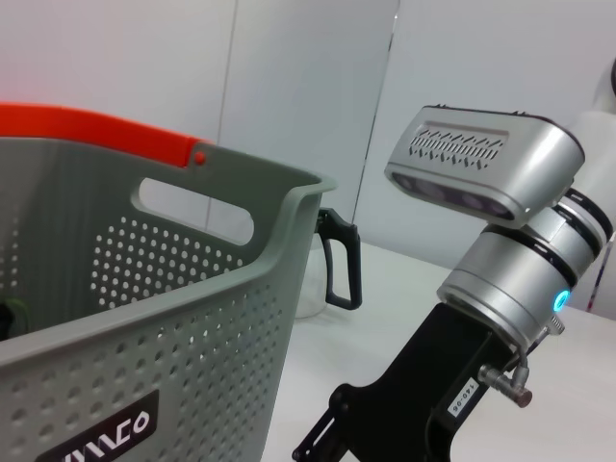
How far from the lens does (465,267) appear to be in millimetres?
328

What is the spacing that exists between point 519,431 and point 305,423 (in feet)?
0.595

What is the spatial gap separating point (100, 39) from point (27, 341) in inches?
14.24

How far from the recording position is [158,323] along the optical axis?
0.232m

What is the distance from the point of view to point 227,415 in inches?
12.10

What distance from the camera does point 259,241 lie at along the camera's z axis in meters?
0.394

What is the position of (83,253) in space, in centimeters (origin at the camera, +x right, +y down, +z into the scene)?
(-17.1, 1.5, 46.3)

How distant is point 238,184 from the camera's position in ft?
1.314

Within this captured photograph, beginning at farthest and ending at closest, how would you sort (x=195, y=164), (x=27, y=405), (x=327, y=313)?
(x=327, y=313) → (x=195, y=164) → (x=27, y=405)

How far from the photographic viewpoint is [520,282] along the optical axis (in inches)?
12.09

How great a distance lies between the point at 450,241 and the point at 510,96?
232 millimetres

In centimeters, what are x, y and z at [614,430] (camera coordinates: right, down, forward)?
(27.0, 17.0, 51.1)

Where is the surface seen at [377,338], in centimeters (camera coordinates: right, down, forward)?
(7.8, 10.7, 60.6)

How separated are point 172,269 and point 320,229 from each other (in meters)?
0.208

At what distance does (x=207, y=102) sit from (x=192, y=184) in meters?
0.214

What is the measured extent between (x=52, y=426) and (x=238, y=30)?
1.639 ft

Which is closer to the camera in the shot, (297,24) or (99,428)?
(99,428)

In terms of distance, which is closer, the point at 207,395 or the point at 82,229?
the point at 207,395

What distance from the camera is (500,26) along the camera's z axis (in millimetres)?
845

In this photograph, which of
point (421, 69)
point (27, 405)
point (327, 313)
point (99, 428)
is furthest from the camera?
point (421, 69)

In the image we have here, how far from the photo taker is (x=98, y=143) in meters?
0.448

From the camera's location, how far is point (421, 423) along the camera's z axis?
29.6 cm

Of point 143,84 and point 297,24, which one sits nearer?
point 143,84
